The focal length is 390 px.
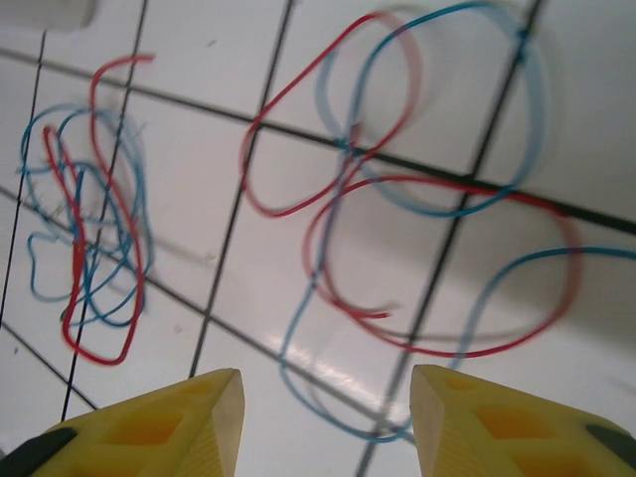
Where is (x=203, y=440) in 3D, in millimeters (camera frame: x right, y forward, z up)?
(-20, 67, -34)

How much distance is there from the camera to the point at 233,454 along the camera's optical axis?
8.6 cm

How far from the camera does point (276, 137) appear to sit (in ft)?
0.585

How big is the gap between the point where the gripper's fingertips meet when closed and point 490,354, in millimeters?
74

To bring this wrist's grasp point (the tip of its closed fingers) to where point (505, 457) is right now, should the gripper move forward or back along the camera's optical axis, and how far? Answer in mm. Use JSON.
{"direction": "back", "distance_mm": 37}

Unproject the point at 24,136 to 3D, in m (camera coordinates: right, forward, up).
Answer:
(-0.209, 0.277, 0.075)

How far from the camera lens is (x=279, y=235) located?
179mm

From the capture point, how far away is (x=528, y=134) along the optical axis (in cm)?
13.1

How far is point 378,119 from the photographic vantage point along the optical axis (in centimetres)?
15.5

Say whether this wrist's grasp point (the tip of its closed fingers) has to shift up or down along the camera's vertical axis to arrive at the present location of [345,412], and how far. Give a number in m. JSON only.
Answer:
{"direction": "down", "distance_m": 0.038}

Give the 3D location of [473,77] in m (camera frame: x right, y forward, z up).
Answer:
(0.055, 0.138, 0.059)

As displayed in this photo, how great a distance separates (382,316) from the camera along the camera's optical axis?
155 millimetres

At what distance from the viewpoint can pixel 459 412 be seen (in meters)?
0.068

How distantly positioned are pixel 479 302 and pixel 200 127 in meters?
0.155

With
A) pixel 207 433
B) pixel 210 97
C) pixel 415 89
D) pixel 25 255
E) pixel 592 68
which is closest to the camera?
pixel 207 433

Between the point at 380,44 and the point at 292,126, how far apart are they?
0.049 m

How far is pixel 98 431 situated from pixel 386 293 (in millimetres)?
112

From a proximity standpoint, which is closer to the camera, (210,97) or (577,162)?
(577,162)

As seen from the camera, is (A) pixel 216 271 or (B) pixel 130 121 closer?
(A) pixel 216 271

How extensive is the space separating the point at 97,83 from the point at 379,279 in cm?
21.2

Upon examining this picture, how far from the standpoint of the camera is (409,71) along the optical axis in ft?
0.488

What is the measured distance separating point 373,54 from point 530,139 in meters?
0.068

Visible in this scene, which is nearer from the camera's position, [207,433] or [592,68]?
[207,433]

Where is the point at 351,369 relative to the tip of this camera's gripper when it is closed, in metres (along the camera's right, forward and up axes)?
(0.012, 0.071, -0.019)

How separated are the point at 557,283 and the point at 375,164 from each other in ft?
0.253

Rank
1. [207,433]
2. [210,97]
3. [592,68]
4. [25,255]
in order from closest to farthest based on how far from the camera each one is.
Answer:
1. [207,433]
2. [592,68]
3. [210,97]
4. [25,255]

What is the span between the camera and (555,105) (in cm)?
12.7
